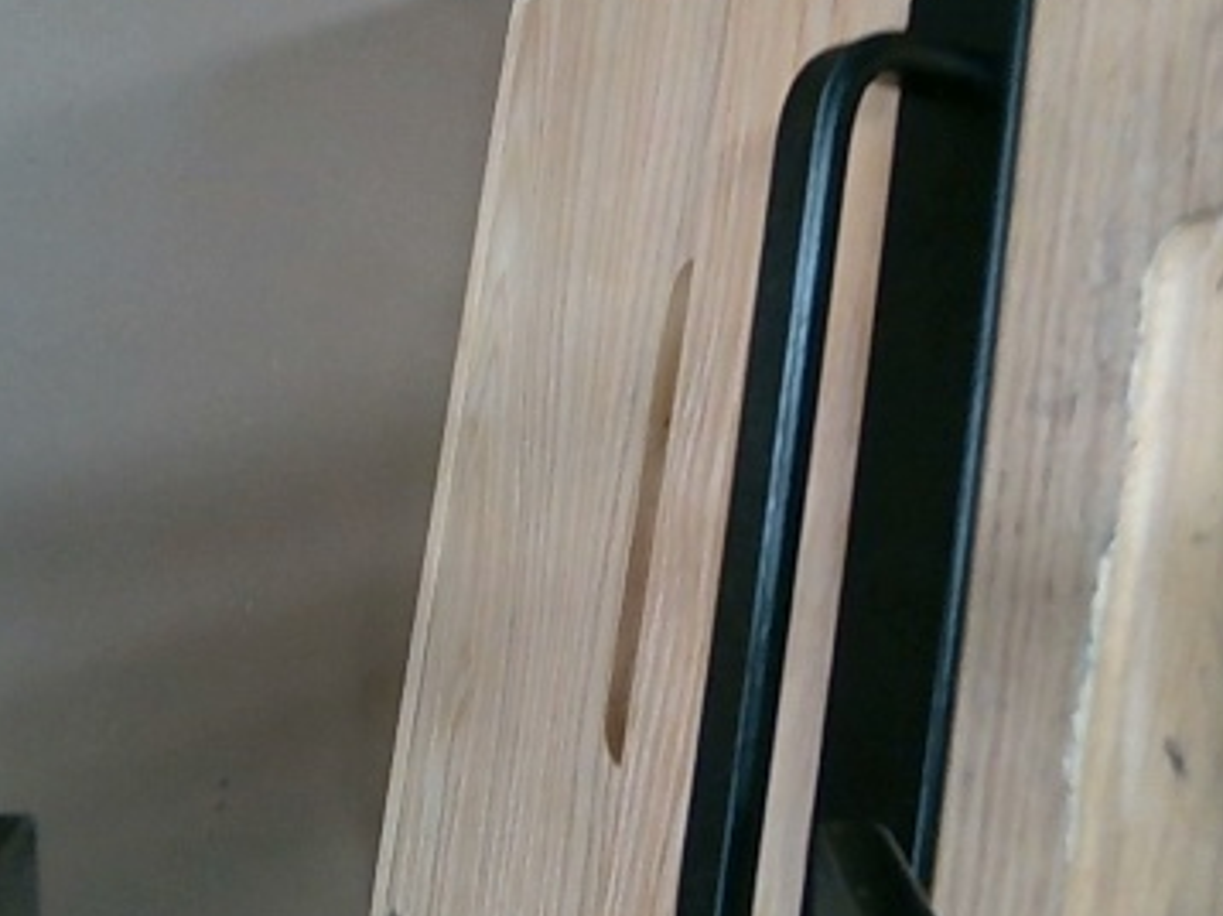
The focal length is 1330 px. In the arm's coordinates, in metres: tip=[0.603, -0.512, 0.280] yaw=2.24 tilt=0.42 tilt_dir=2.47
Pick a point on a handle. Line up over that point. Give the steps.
Handle: at (862, 538)
Spot straight below the gripper: (118, 460)
Error right in the picture ≈ 0.092 m
Error up in the picture ≈ 0.015 m (measured in the arm's xy plane; from this camera angle, the point appears below the landing spot)
Picture right, in the arm's axes = (cos(yaw), sin(yaw)) = (cos(2.24), sin(2.24)) = (-0.620, 0.784)
Picture up, in the arm's axes = (-sin(yaw), cos(yaw)) = (-0.784, -0.620)
Move = error right × picture right + error up × picture up = 0.092 × (-0.620, 0.784) + 0.015 × (-0.784, -0.620) = (-0.069, 0.063) m
Target = tip + move = (0.603, -0.512) + (-0.069, 0.063) = (0.534, -0.449) m
Distance to move = √((-0.069)² + 0.063²) = 0.093 m
Already lined up (within 0.02 m)? 0.093 ≥ 0.02, so no
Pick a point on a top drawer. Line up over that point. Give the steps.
Top drawer: at (1088, 196)
Spot straight below the gripper: (118, 460)
Error right in the picture ≈ 0.109 m
Error up in the picture ≈ 0.072 m
Picture right, in the arm's axes = (cos(yaw), sin(yaw)) = (cos(2.24), sin(2.24)) = (-0.620, 0.784)
Picture up, in the arm's axes = (-sin(yaw), cos(yaw)) = (-0.784, -0.620)
Move = error right × picture right + error up × picture up = 0.109 × (-0.620, 0.784) + 0.072 × (-0.784, -0.620) = (-0.124, 0.041) m
Target = tip + move = (0.603, -0.512) + (-0.124, 0.041) = (0.479, -0.471) m
Distance to move = √((-0.124)² + 0.041²) = 0.131 m
Already lined up (within 0.02 m)? 0.131 ≥ 0.02, so no
